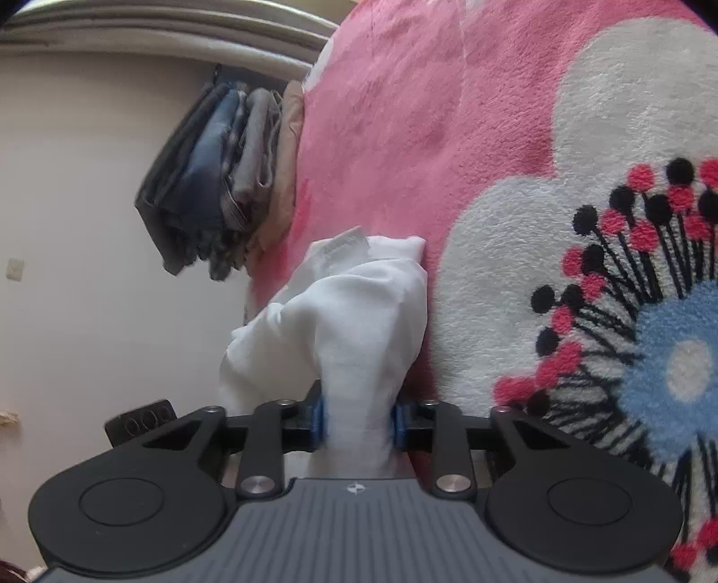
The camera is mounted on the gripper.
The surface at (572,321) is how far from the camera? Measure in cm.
About 9.3 cm
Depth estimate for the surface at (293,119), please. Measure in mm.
About 416 mm
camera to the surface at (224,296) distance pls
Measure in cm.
About 112.5 cm
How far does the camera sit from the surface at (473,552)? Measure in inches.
About 1.5 in
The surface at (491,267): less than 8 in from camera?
Yes
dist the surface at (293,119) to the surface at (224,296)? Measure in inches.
About 32.8 in
